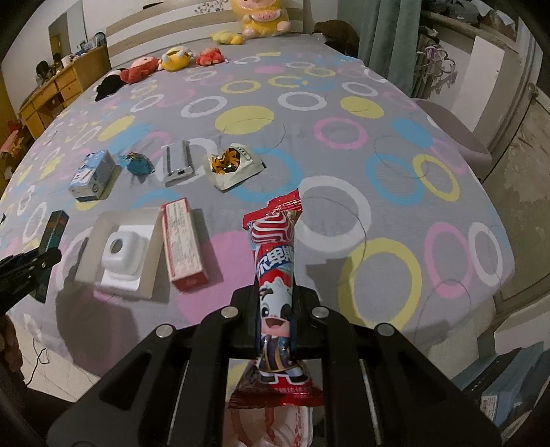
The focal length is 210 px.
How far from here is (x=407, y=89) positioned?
733 mm

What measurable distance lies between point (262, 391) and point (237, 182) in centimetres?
23.9

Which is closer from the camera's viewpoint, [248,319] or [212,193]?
[248,319]

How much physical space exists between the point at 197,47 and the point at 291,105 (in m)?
1.241

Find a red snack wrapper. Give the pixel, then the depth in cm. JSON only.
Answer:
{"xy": [275, 292], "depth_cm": 8.2}

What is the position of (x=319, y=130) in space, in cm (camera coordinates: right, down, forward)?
(7.6, -15.5, 33.6)

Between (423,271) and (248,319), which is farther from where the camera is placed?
(423,271)

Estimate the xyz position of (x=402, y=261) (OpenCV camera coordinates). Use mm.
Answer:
(141, 46, 201)

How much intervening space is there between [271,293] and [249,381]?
3.7 centimetres

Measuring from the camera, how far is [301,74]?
528mm

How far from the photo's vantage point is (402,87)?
2.408 feet

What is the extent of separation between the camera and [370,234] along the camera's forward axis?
22.2 centimetres

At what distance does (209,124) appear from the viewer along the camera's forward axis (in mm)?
354

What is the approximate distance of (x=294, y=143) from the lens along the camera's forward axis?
1.027 ft

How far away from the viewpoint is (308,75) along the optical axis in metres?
0.517

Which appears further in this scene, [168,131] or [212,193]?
[168,131]

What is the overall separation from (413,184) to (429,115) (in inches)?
16.79

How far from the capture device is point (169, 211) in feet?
0.695
